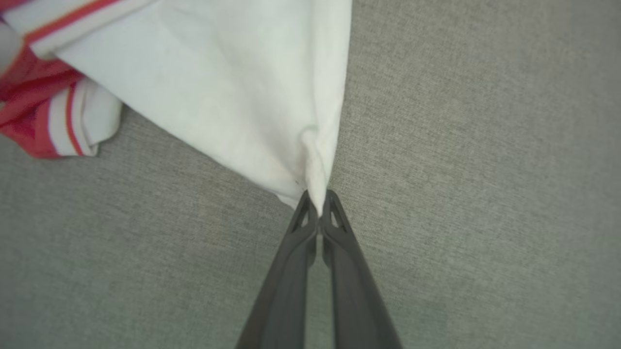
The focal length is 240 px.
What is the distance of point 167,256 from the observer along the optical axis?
11.6 centimetres

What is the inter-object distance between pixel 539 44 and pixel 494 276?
0.141 metres

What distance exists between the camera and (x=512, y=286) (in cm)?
12.8

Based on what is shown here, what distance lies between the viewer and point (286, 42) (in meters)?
0.105

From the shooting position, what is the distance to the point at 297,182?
0.114 m

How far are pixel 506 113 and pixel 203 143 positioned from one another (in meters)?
0.164

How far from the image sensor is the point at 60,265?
4.49 inches

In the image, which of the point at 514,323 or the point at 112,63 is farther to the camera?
the point at 514,323

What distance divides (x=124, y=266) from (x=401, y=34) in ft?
0.617

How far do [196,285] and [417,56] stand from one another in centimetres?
16.6

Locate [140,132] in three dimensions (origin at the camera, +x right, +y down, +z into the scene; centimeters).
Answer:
(-8.3, -2.0, 11.5)

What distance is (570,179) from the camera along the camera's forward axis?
0.441 ft

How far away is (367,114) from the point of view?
124mm

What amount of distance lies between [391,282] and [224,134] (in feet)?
0.366

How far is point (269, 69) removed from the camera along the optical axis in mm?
105

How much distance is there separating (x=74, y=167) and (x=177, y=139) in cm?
5.3

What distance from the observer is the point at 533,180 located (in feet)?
0.431

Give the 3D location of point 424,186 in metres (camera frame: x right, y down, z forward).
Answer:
(0.060, 0.007, 0.125)

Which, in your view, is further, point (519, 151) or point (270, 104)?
point (519, 151)

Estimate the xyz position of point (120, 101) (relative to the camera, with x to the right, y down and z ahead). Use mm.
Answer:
(-90, -34, 110)
